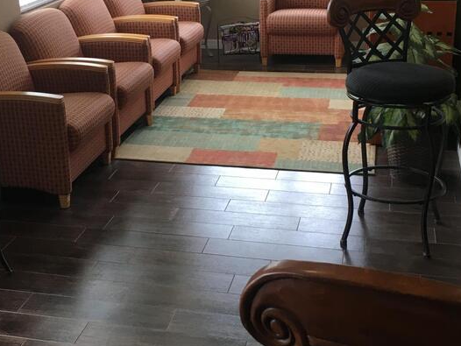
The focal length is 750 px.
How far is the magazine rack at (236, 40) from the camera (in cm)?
674.6
